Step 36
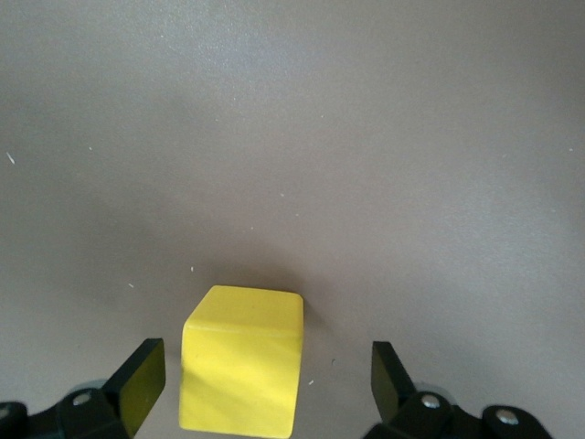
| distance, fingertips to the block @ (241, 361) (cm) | 3 |
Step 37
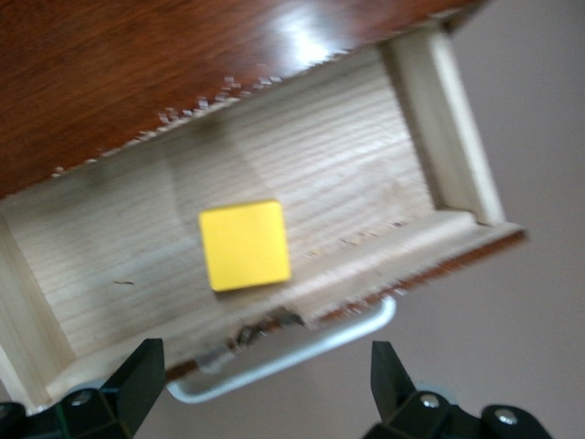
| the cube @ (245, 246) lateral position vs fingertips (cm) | 2 left |
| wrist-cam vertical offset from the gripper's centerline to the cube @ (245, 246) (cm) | 4 up |
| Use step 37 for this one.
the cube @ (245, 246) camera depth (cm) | 22 |
